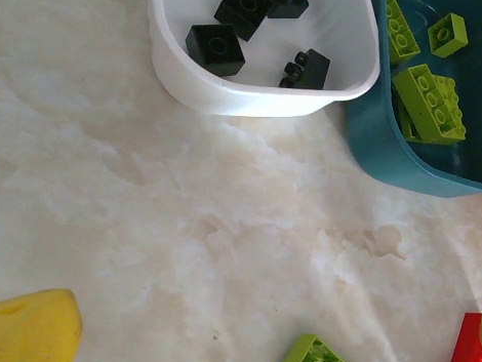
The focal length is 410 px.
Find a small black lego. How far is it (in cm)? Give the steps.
Position in the image: (306, 74)
Edges: (286, 65), (325, 76)
Span in pixels = √((325 - 286)² + (76 - 65)²) = 41 px
True span ≈ 3.2 cm
Depth = focal length · true span / span in pixels = 410 · 3.2 / 41 = 32.0 cm
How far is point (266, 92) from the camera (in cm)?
23.6
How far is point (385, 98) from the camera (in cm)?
27.9
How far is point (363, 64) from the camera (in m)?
0.296
